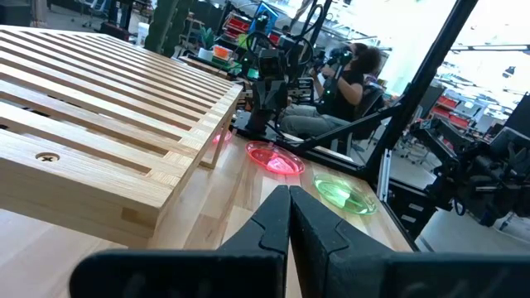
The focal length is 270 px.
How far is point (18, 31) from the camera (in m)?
0.292
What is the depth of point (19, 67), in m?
0.219
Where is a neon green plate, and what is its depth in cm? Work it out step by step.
Pixel: (343, 194)
Opposite edges: (314, 179), (376, 210)
Size in pixels = sqrt((376 - 314)^2 + (210 - 179)^2) = 69 px
Real size: about 16.8 cm
Depth = focal length * real size / size in pixels = 270 * 16.8 / 69 = 65.7 cm
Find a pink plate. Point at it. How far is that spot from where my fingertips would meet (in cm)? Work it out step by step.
Where the fingertips would meet: pixel (291, 198), depth: about 11.0 cm
Pink plate: pixel (273, 157), depth: about 72.0 cm
Ahead = object depth - fingertip depth = 72.0 - 11.0 = 61.0 cm
Right of the fingertips: about 0.9 cm
Down from the fingertips: about -0.2 cm
Straight-line distance = sqrt(ahead^2 + right^2 + down^2) = sqrt(61.0^2 + 0.9^2 + (-0.2)^2) = 61.0 cm
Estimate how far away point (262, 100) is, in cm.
58.2
